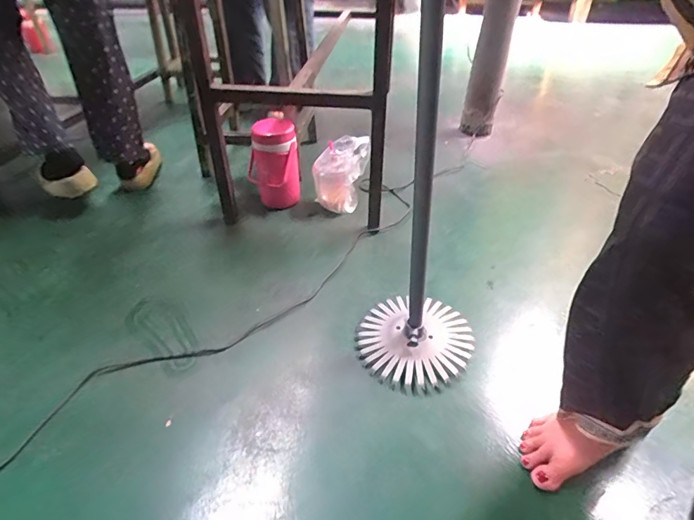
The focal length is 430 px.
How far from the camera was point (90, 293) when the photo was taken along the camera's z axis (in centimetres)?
90.5

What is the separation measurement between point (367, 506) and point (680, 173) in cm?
52.5

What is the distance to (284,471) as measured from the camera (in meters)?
0.60

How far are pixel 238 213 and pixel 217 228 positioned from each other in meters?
0.09

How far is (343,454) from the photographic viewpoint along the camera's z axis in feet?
2.06

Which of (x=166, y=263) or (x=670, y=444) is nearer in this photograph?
(x=670, y=444)

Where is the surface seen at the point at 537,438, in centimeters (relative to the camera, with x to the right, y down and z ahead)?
(27.6, 25.9, 62.3)

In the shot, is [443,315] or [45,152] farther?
[45,152]

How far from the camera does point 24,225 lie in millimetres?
1083

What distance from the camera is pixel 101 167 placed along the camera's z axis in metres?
1.13

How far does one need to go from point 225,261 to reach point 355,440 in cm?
51.5

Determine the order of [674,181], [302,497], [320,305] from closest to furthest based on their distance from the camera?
1. [674,181]
2. [302,497]
3. [320,305]

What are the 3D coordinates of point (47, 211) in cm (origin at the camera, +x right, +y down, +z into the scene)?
(-80.5, -13.1, 115.4)

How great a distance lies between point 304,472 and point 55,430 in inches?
15.32

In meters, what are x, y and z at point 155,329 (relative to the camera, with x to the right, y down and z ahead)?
(-0.363, 0.132, 0.812)

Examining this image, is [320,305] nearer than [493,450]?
No

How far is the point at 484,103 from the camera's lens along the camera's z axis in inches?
61.79

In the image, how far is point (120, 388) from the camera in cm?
71.3

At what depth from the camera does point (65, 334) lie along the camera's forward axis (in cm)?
80.8

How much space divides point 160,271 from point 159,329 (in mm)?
174

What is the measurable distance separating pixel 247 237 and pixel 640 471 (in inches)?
35.05

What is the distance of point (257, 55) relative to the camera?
1792mm

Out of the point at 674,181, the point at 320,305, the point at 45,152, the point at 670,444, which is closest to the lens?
the point at 674,181
